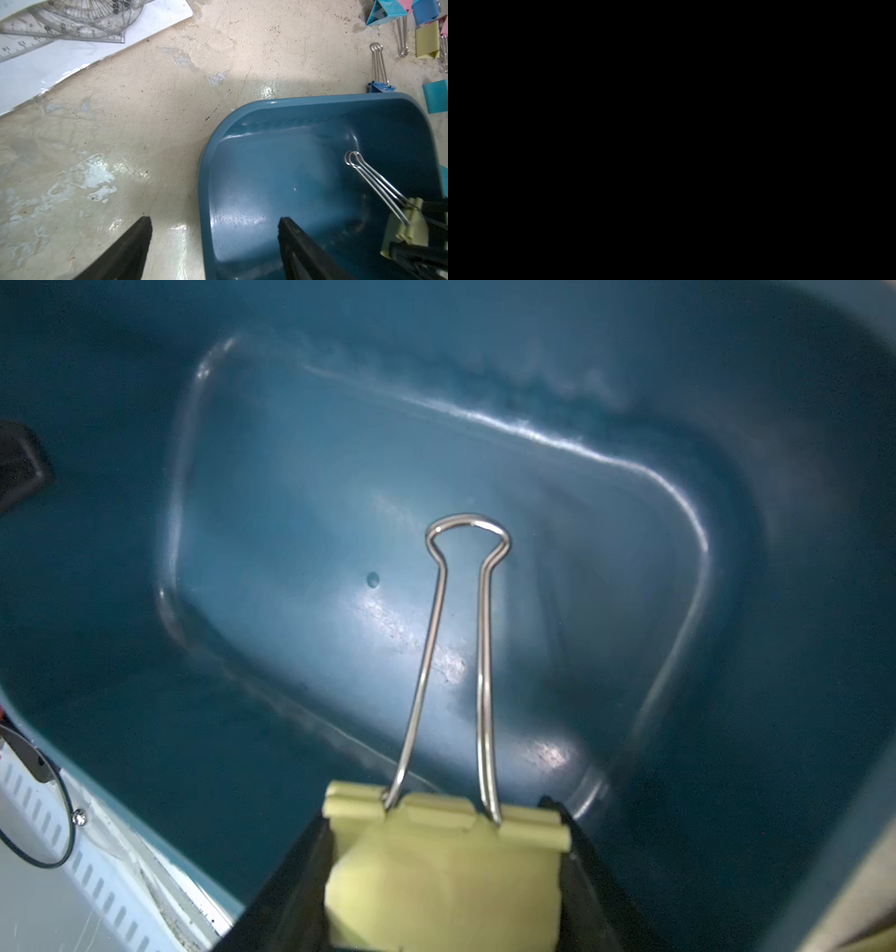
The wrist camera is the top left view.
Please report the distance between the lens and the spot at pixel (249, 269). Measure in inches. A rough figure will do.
It's 6 in away.
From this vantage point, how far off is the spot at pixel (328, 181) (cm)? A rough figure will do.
18 cm.
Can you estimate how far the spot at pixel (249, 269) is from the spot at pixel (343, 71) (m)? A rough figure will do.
It comes to 0.25 m.
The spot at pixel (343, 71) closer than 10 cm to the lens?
No.
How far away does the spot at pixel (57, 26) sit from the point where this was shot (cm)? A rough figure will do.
12 cm from the camera.
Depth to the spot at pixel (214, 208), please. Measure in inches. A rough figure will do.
6 in, roughly.
